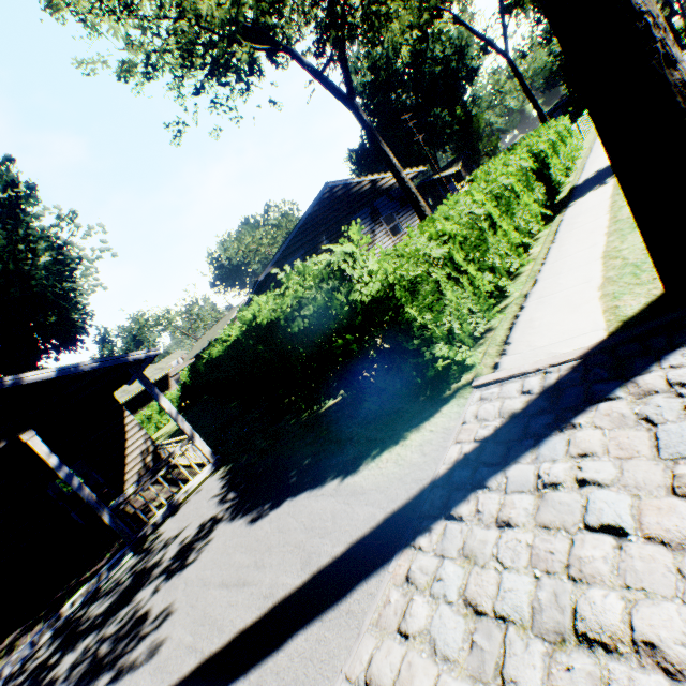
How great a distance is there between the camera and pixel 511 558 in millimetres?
2609

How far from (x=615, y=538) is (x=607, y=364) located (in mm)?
2076

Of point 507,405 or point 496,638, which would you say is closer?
point 496,638

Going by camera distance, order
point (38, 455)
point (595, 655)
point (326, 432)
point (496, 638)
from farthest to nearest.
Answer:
point (38, 455), point (326, 432), point (496, 638), point (595, 655)

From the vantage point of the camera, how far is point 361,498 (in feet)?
14.6

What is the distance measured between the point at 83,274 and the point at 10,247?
10.3m

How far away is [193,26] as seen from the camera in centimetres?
1412

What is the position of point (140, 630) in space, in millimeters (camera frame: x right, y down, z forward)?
(-2941, 4189, 4992)

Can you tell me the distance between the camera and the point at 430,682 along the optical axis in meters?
2.27

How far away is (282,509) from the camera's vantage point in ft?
18.0

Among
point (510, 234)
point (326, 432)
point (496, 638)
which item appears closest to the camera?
point (496, 638)

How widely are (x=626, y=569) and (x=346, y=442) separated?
438 cm

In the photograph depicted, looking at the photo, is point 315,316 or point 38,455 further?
point 38,455

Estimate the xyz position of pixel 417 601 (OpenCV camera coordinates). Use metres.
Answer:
(0.61, 2.12, 2.81)

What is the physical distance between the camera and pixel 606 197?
28.6 ft

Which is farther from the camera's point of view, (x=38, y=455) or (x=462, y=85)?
(x=462, y=85)

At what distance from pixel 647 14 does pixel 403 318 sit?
3631 millimetres

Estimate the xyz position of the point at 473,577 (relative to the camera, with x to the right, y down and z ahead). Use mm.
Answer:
(1018, 1831, 2682)

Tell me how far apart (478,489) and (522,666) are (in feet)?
4.80

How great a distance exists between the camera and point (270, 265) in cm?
1800

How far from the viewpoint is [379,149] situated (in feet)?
56.4

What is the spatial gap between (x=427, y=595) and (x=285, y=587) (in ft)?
6.22

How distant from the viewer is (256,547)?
5.01m
